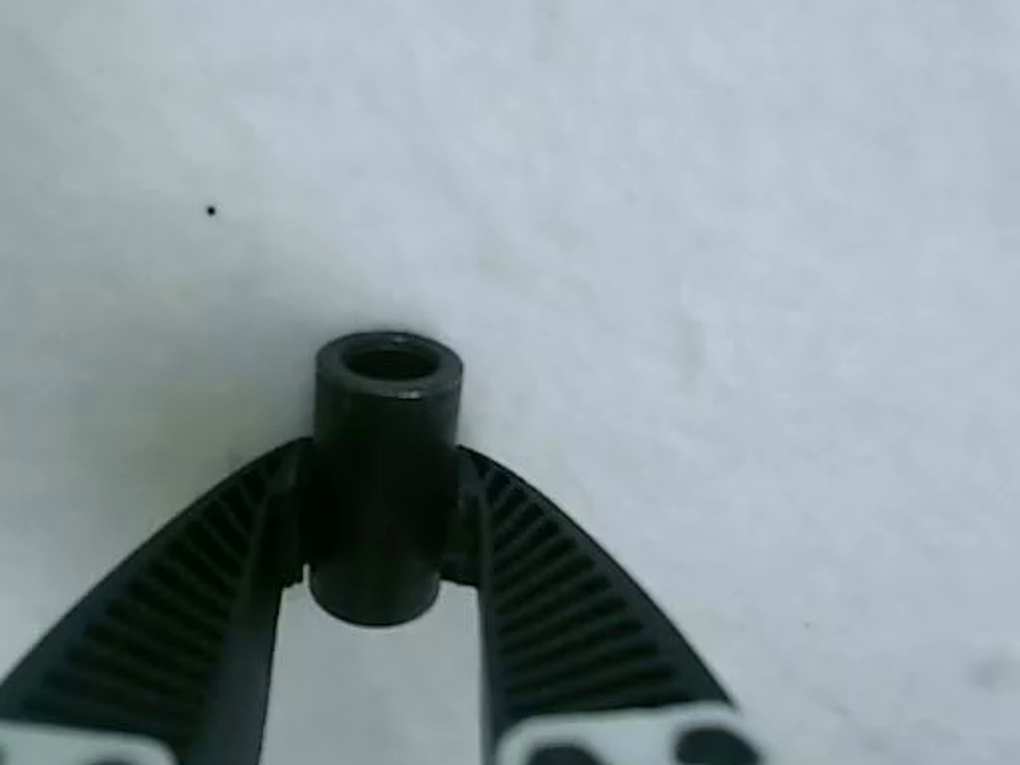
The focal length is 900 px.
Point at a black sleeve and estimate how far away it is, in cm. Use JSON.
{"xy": [385, 407], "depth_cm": 12.3}
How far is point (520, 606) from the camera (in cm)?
9.8
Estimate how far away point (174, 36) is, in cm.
12.7
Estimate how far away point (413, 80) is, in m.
0.131
